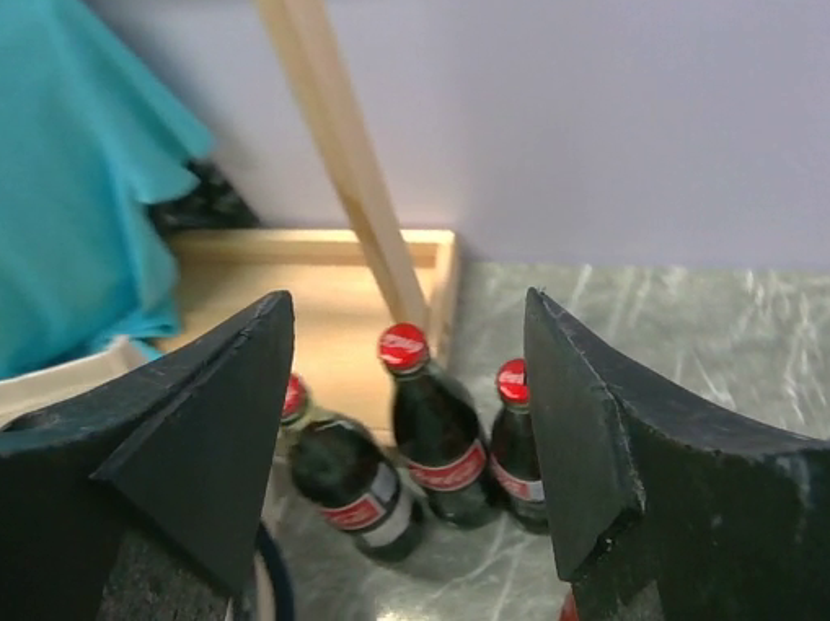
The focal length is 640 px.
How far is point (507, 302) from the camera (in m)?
0.68
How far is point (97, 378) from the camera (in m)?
0.42
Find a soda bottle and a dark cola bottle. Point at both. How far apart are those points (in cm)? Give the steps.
Soda bottle: pixel (516, 462), depth ≈ 41.7 cm
Dark cola bottle: pixel (341, 473), depth ≈ 39.8 cm
Gap in the image plane ≈ 11.1 cm
Depth gap = 41.7 - 39.8 = 1.9 cm
Total distance = √(gap in the image plane² + depth gap²) = √(11.1² + 1.9²) = 11.3 cm
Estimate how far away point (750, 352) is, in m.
0.60
